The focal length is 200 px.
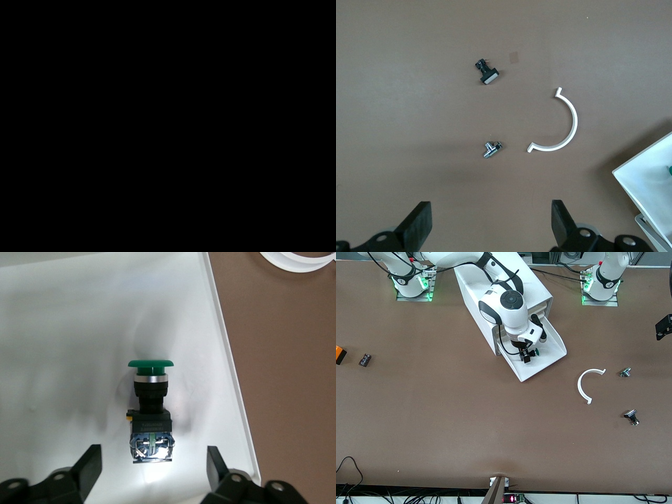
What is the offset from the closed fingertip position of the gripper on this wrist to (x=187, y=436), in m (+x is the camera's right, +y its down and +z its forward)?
(0.031, 0.003, 0.055)

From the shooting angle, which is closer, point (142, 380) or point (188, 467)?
point (142, 380)

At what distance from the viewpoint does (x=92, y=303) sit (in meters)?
0.205

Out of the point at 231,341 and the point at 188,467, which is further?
the point at 231,341

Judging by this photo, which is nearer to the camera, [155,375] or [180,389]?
[155,375]

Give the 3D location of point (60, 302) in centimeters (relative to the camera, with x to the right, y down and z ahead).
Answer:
(-10.9, -7.7, 20.1)

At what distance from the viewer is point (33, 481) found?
0.199 metres

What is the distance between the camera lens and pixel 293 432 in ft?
0.896

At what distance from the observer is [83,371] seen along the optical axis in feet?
0.670

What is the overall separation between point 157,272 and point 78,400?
15.6 centimetres

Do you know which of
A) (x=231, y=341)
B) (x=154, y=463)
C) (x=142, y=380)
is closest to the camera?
(x=142, y=380)

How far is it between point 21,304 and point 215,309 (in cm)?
19.8

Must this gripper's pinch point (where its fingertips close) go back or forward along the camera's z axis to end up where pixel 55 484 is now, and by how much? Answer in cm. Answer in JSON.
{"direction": "back", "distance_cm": 6.1}

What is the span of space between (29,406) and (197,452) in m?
0.177

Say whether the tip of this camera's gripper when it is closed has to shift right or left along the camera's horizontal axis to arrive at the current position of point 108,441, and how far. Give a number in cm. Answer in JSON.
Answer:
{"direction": "left", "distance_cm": 5.2}

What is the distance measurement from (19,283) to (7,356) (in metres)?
0.073

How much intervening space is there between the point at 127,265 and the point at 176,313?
0.070 metres

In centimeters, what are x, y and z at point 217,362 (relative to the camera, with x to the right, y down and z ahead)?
(5.3, -1.7, 22.3)

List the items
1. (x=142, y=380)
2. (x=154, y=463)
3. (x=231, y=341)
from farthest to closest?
(x=231, y=341)
(x=154, y=463)
(x=142, y=380)

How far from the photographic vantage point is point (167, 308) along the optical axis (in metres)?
0.215

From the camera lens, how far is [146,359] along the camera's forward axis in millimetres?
214

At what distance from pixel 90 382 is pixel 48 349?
52 mm

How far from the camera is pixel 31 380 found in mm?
198

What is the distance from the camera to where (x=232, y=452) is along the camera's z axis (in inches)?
8.69

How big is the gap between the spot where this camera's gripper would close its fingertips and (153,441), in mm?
27

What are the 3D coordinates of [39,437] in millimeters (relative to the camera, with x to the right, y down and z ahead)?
(-128, 58, 199)

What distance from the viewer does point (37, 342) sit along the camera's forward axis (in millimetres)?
199
